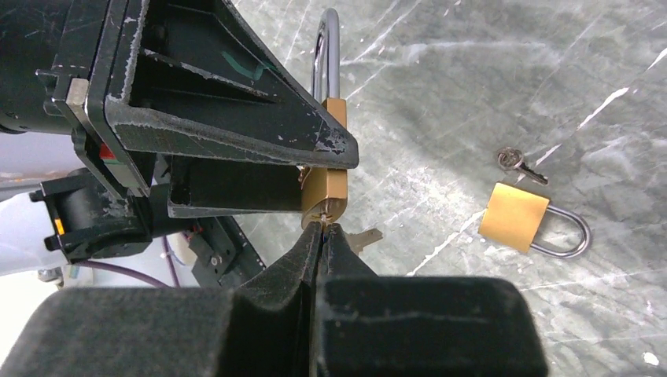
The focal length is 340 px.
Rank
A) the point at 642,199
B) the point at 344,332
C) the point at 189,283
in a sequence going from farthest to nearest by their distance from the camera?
the point at 189,283 → the point at 642,199 → the point at 344,332

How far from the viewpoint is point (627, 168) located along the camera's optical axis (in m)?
0.182

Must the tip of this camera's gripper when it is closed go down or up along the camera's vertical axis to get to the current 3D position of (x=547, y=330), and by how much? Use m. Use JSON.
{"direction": "down", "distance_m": 0.073}

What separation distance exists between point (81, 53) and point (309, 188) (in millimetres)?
94

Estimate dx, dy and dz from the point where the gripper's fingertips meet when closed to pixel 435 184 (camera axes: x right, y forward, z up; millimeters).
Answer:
(75, 98, 21)

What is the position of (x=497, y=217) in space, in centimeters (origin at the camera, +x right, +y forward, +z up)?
(9.9, 21.3, -1.9)

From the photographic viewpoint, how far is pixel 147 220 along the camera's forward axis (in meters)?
0.367

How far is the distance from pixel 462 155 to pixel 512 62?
0.210 ft

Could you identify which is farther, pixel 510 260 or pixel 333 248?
pixel 510 260

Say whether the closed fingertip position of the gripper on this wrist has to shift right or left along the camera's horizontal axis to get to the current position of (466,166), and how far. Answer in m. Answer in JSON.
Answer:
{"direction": "right", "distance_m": 0.092}

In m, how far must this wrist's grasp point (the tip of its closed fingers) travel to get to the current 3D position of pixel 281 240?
0.216

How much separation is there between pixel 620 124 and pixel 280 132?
18.3 centimetres

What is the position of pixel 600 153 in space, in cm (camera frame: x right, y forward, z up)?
(14.6, 18.8, 1.9)

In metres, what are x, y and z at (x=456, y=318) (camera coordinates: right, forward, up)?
(0.011, 0.032, -0.012)

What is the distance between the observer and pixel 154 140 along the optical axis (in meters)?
0.105

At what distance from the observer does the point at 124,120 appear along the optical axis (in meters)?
0.095

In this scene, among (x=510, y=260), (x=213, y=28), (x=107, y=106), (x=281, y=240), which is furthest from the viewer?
(x=281, y=240)

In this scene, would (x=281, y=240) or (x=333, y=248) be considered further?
(x=281, y=240)

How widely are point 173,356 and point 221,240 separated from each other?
0.396m

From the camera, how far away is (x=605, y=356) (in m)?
0.199

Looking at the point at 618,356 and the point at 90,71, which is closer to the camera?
the point at 90,71

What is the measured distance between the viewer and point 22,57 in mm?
116

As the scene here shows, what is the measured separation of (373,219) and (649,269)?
0.173 meters

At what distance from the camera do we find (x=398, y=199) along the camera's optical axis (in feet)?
0.877

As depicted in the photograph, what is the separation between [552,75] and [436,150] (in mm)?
82

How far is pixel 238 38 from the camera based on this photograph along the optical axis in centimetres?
13.2

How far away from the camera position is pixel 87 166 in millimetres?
120
